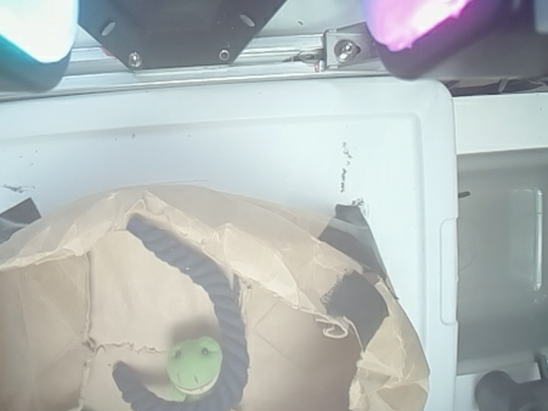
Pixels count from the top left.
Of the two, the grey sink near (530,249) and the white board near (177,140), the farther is the grey sink.
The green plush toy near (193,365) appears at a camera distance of 26 centimeters.
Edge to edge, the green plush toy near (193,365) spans 4 centimeters.
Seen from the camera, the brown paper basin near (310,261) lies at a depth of 18 centimeters.
